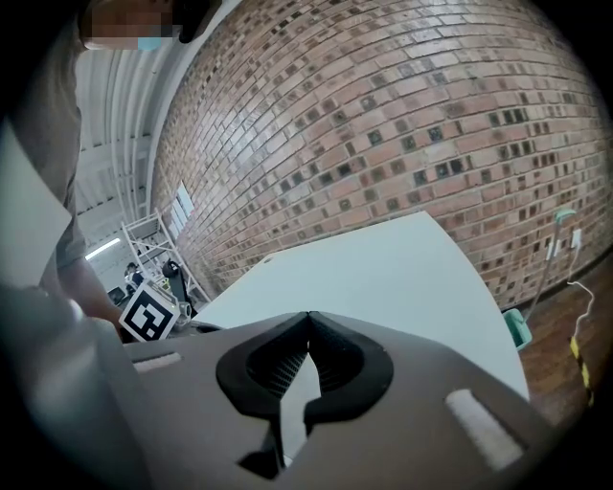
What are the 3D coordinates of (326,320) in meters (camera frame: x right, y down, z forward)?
(0.012, 0.051, 0.088)

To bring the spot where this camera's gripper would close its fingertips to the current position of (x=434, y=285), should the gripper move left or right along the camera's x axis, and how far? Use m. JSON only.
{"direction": "right", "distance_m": 0.197}

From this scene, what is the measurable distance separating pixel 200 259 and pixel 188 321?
5.570ft

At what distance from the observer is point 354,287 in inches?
10.54

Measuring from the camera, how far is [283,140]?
1.721 ft

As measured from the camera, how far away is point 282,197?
65.2 cm

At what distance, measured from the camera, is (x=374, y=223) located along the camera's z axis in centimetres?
52.4

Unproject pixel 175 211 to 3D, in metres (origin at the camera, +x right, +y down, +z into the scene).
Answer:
(-1.537, -0.358, 1.321)

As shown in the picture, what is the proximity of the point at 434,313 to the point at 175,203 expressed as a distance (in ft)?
6.606

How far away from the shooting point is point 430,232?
11.45 inches

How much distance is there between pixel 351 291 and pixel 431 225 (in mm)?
287

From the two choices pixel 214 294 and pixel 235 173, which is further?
pixel 214 294

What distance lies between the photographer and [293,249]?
721 mm

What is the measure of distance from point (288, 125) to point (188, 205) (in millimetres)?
1213

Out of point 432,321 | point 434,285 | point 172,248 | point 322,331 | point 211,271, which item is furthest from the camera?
point 172,248

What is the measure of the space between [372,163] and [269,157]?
433 mm

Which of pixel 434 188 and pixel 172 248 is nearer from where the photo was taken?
pixel 434 188

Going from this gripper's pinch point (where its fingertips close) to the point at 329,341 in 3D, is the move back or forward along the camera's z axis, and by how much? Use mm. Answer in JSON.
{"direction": "back", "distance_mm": 27}

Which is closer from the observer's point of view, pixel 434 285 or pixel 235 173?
pixel 434 285

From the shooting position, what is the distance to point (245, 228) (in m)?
0.858

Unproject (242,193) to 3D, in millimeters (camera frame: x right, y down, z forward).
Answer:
(-363, -274, 746)

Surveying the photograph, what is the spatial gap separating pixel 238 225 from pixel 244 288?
0.504 meters

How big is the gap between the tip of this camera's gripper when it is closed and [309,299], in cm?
20.9

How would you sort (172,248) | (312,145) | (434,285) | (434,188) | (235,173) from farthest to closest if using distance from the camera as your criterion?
(172,248), (235,173), (312,145), (434,188), (434,285)

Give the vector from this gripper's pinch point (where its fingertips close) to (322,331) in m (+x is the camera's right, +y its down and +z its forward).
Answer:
(0.017, 0.005, -0.021)

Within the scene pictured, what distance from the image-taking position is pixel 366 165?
447 mm

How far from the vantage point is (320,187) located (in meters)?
0.554
